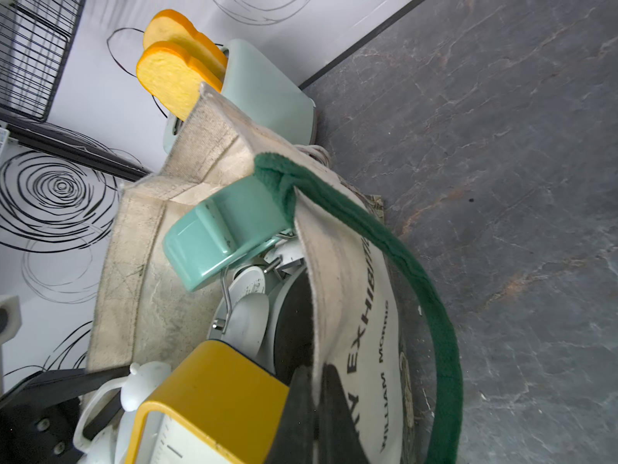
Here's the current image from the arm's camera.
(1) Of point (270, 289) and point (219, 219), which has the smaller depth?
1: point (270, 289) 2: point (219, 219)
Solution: 2
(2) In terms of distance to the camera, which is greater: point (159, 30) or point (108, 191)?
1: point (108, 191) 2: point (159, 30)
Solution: 1
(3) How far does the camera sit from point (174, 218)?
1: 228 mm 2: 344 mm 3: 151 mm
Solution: 1
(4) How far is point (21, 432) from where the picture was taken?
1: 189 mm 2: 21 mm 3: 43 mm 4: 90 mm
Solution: 1
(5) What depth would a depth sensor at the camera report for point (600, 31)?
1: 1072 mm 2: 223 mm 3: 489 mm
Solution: 2
